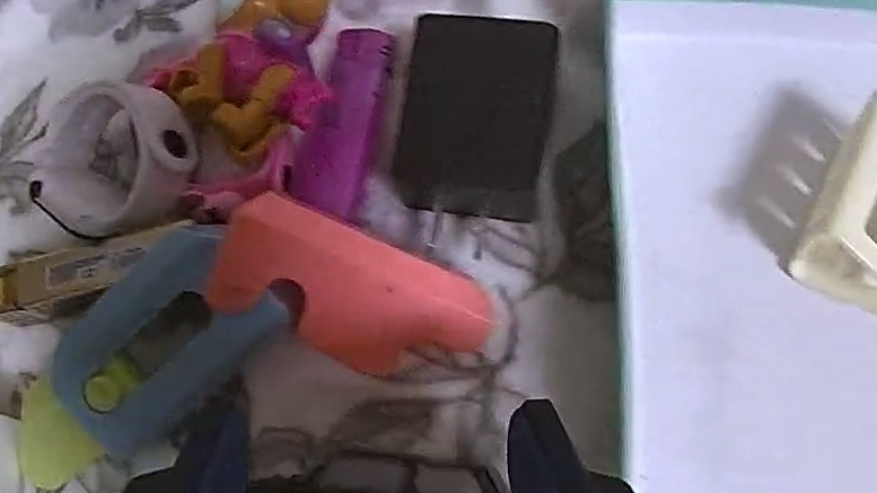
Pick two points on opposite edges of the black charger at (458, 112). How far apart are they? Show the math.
Real span ≈ 4.1 cm
Edge pixels: (402, 103), (552, 128)
Span in the image = √((552 − 402)² + (128 − 103)²) = 152 px
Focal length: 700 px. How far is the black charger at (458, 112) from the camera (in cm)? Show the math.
Depth = focal length × real span ÷ span in the image = 700 × 4.1 ÷ 152 = 18.9 cm
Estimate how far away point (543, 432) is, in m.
0.100
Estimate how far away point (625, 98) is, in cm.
19.9
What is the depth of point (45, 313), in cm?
20.7
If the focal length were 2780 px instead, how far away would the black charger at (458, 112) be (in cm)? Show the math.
Depth = focal length × real span ÷ span in the image = 2780 × 4.1 ÷ 152 = 75.0 cm
